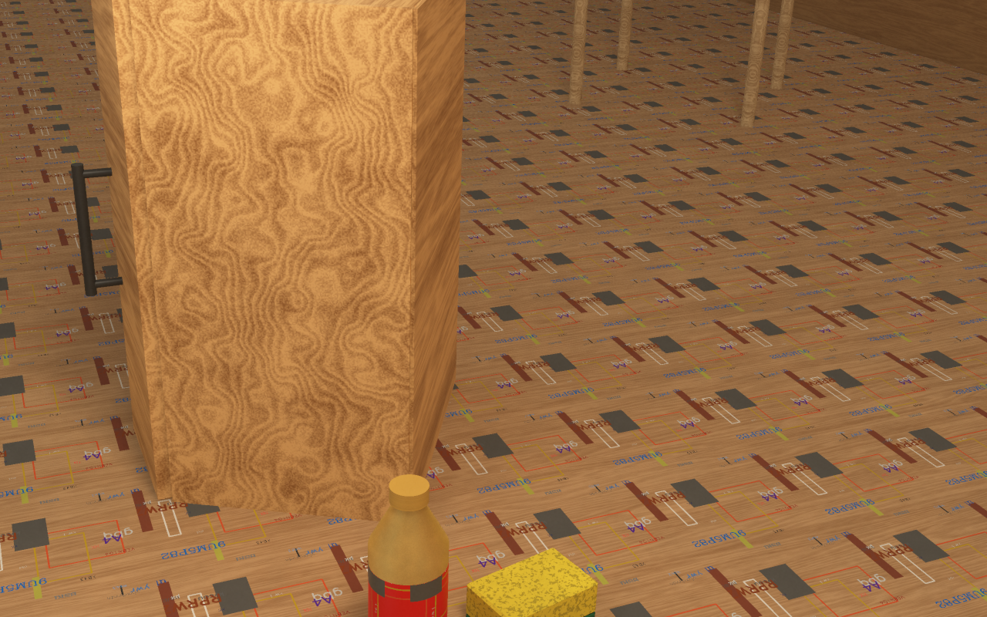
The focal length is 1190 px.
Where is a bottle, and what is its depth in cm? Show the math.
Position in the image: (408, 555)
Opposite edges: (368, 545), (448, 545)
Apparent size = 448 - 368 = 80 px
Real size ~ 6.0 cm
Depth = focal length * real size / apparent size = 1190 * 6.0 / 80 = 89.2 cm
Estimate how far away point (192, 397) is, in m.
1.094
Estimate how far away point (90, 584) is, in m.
1.024
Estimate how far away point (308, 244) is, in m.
1.019
